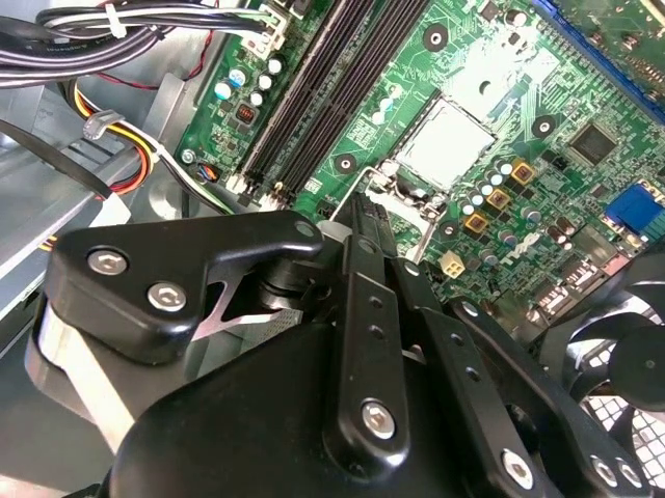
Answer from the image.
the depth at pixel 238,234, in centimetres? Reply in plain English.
9.8 cm, roughly.

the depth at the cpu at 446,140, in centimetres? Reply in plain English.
21.4 cm, roughly.

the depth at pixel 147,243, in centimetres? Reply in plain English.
8.2 cm, roughly.

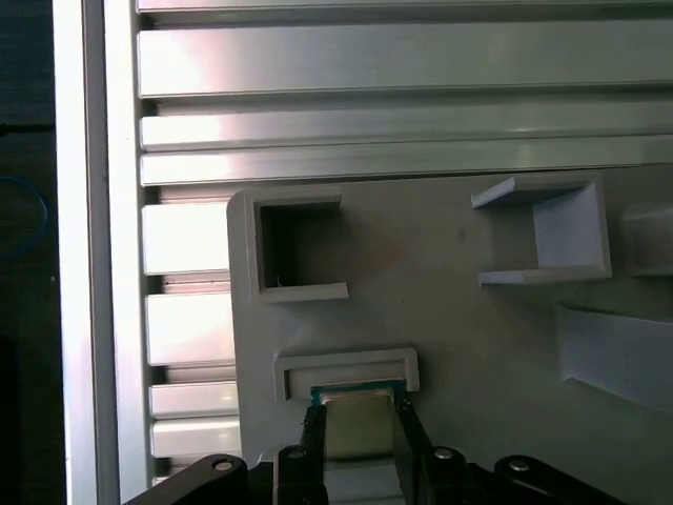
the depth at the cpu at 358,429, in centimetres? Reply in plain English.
16.0 cm, roughly.

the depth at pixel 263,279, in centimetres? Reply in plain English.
13.8 cm, roughly.

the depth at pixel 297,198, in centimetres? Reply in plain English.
14.1 cm, roughly.

